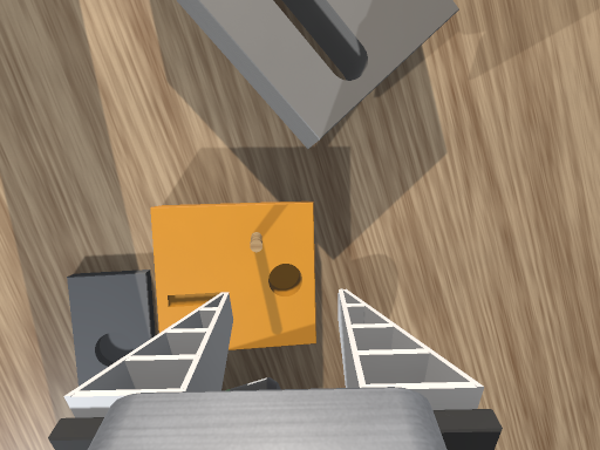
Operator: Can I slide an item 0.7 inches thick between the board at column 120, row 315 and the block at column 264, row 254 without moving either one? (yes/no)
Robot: No
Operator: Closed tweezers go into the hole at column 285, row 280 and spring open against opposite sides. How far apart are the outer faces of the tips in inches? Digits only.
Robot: 0.8
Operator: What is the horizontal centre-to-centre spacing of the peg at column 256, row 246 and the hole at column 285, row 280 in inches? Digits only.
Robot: 1.2
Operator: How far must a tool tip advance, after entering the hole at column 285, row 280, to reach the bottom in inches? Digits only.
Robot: 0.6
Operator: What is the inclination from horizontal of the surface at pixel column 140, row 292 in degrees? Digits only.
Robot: 0
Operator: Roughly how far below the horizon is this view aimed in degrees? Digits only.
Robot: 81
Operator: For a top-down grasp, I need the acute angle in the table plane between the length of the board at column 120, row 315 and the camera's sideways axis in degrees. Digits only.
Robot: 88
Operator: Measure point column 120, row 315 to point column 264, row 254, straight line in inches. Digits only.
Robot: 3.8
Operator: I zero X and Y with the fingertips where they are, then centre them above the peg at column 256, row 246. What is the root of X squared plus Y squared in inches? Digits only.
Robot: 0.9
